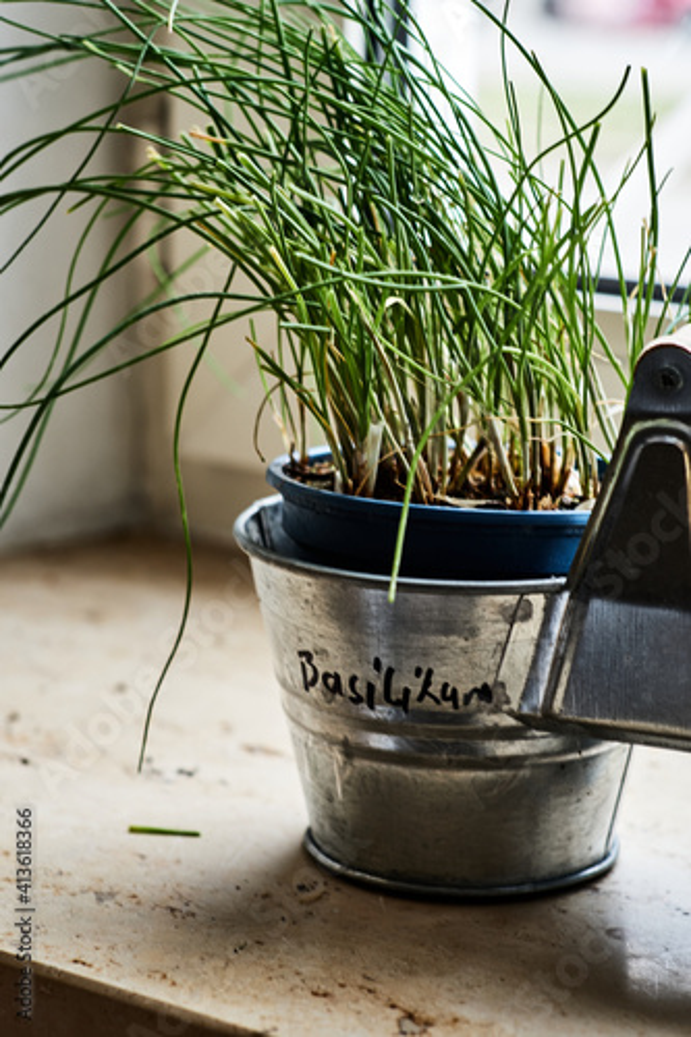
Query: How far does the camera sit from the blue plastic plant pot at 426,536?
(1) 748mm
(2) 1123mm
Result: 1
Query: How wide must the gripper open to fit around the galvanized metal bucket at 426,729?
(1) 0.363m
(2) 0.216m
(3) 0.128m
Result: 3
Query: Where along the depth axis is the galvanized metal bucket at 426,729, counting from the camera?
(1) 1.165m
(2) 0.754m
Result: 2
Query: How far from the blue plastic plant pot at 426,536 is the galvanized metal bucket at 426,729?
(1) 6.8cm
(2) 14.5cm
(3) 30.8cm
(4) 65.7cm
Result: 1
